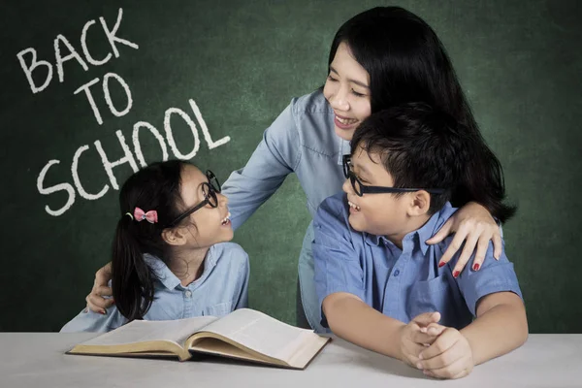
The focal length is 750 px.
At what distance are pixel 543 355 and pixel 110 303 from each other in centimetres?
97

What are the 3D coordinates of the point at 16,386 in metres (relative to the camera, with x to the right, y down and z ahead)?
(-0.37, 0.26, 1.00)

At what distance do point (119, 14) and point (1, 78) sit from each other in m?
0.56

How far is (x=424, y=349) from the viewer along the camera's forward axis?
3.27 ft

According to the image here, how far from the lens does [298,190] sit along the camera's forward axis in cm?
304

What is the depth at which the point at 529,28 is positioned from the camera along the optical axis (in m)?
2.96

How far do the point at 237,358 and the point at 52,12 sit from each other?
2382mm

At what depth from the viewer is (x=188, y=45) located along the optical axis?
9.93ft

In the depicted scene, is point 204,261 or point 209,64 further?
point 209,64

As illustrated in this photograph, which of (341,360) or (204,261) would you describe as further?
(204,261)

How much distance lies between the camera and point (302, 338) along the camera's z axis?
1170 millimetres

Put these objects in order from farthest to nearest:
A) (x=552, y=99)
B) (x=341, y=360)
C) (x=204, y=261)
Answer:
(x=552, y=99) → (x=204, y=261) → (x=341, y=360)

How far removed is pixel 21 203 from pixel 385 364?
2.36m

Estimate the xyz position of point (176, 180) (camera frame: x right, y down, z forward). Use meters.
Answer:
(-0.28, -0.03, 1.79)

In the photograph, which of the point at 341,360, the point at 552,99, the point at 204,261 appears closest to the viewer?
the point at 341,360

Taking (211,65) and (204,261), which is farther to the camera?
(211,65)

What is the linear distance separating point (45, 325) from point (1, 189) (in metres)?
0.59

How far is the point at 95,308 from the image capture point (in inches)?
66.3

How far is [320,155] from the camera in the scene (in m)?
1.79

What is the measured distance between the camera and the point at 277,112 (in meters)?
3.00

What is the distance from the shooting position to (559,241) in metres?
3.02

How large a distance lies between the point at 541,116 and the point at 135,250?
1.89m

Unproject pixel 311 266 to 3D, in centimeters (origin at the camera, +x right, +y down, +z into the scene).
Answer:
(5, 17, 177)
